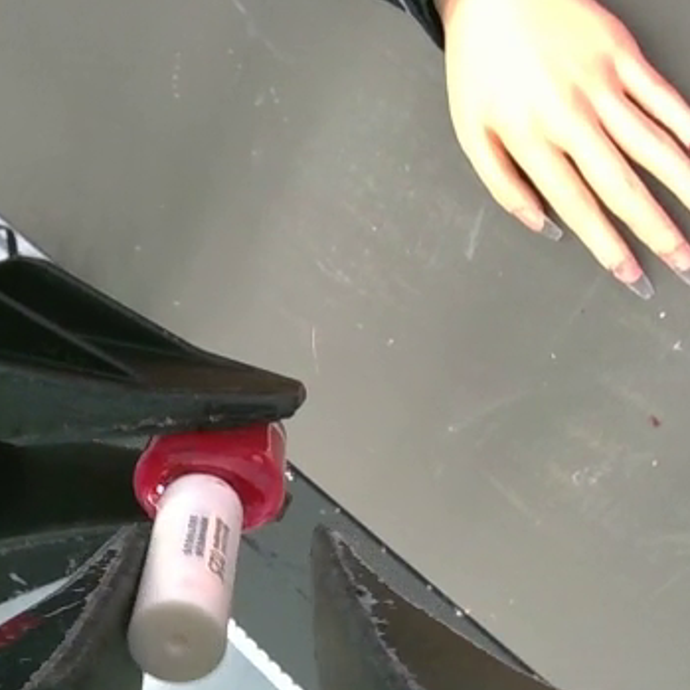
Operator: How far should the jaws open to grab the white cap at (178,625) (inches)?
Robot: about 0.6 inches
